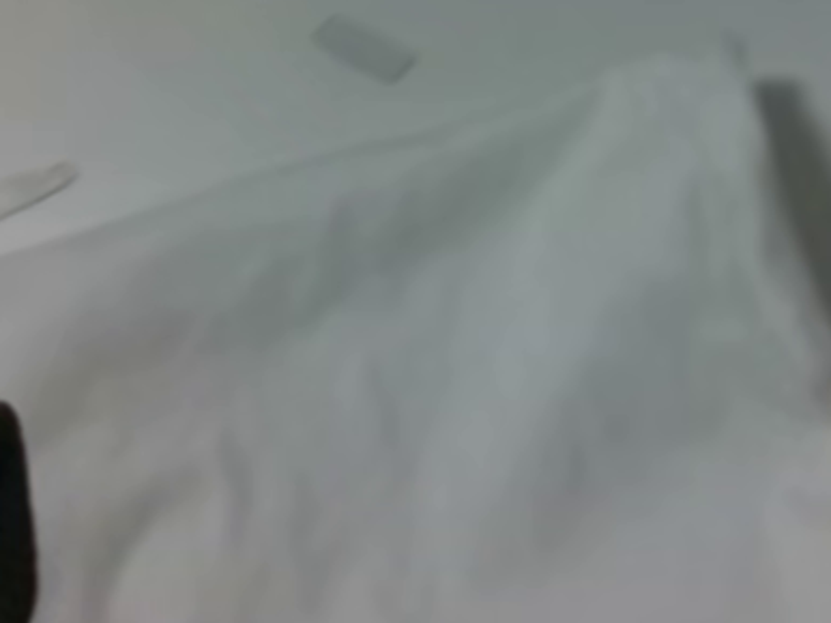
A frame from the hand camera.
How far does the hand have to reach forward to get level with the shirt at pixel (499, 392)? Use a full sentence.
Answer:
For the fingertips to be even with the shirt at pixel (499, 392), the arm must advance 18.0 cm.
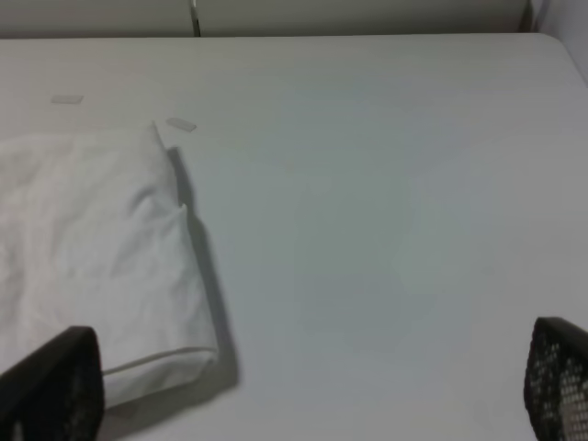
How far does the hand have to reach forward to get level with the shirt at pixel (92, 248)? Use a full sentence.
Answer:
For the fingertips to be even with the shirt at pixel (92, 248), the arm must advance 27.5 cm.
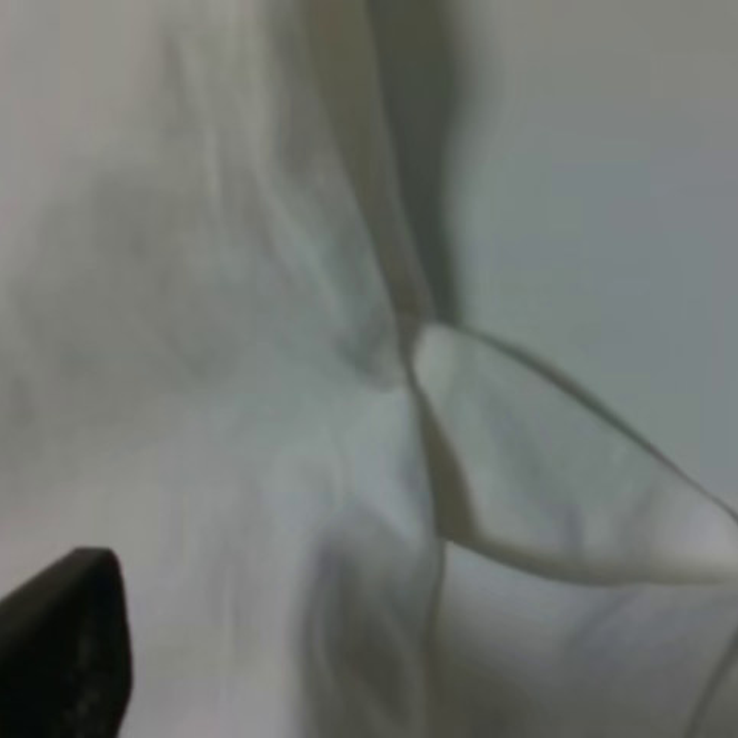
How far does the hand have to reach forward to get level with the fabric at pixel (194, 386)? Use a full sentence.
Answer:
For the fingertips to be even with the fabric at pixel (194, 386), the arm must advance 6.3 cm.
